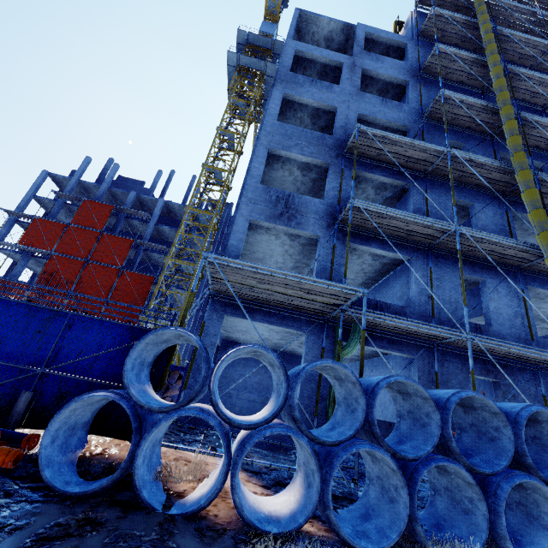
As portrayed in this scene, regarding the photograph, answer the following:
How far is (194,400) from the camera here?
422cm

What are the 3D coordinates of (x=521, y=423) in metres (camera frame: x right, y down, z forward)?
(4.09, 2.46, 4.52)

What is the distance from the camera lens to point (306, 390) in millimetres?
8695

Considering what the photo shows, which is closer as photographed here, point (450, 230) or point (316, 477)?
point (316, 477)

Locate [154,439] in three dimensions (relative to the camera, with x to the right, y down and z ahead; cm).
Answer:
(-174, 241, 398)

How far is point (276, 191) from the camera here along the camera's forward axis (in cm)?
1159

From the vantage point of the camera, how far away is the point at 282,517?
12.2 feet

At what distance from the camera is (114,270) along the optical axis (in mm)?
31547

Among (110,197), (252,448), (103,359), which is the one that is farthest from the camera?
(110,197)

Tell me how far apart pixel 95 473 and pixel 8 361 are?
9.60 ft

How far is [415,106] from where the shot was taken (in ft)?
50.2

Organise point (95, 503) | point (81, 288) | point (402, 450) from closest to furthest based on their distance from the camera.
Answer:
1. point (95, 503)
2. point (402, 450)
3. point (81, 288)

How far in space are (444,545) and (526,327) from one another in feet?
34.1

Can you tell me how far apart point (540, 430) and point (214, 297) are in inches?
328

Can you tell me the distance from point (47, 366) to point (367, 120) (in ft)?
54.4

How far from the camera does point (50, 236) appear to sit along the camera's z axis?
31984 mm

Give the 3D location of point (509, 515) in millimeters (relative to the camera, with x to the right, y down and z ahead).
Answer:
(4066, 4169, 4723)

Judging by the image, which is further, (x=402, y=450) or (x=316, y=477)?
(x=402, y=450)

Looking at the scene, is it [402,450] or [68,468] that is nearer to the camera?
[68,468]

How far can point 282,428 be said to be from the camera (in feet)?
12.7

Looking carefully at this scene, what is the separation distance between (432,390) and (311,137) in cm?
1187

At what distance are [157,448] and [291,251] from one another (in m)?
10.4

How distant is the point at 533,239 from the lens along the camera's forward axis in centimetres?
1546
